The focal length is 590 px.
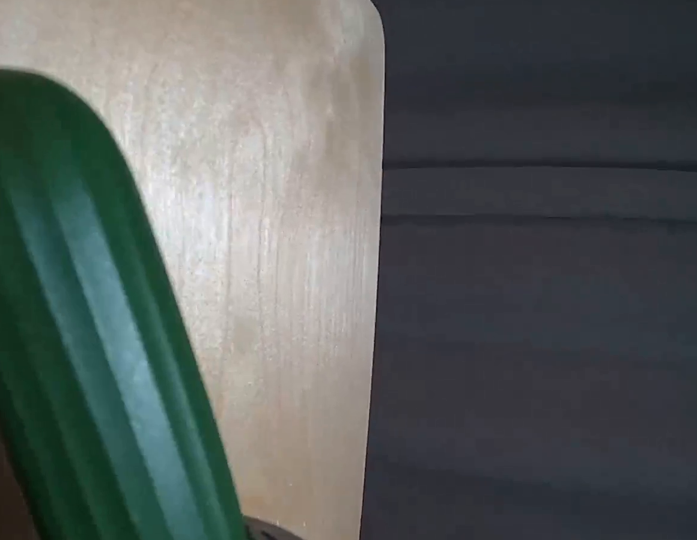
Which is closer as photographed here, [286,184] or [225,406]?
[225,406]

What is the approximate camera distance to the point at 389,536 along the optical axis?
1.032 meters

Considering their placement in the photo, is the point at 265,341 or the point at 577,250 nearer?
the point at 265,341

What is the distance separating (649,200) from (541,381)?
0.301 meters

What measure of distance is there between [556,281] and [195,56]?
86.4cm

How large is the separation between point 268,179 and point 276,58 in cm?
4.3

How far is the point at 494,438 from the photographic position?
98.1 centimetres

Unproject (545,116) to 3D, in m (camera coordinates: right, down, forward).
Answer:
(0.289, -0.222, 0.930)

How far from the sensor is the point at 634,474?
3.049ft

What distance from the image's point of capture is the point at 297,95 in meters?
0.233

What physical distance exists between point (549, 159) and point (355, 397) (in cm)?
69.0

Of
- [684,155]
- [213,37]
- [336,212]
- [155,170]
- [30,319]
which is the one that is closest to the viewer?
[30,319]

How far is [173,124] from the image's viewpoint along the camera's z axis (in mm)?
148

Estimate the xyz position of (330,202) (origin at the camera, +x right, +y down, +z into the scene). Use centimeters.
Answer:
(-0.7, -3.2, 28.1)

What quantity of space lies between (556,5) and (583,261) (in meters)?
0.370

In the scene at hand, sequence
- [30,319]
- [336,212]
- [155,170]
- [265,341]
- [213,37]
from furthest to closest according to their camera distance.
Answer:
[336,212], [265,341], [213,37], [155,170], [30,319]

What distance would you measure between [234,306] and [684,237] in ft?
2.881

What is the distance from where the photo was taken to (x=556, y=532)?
96.1 centimetres

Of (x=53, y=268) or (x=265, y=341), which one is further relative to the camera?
(x=265, y=341)

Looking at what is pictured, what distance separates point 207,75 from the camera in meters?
0.163

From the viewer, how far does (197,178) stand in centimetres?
16.0

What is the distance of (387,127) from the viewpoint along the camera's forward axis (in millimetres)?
986

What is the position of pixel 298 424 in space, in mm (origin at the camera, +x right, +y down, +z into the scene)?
(-18, 67, 256)
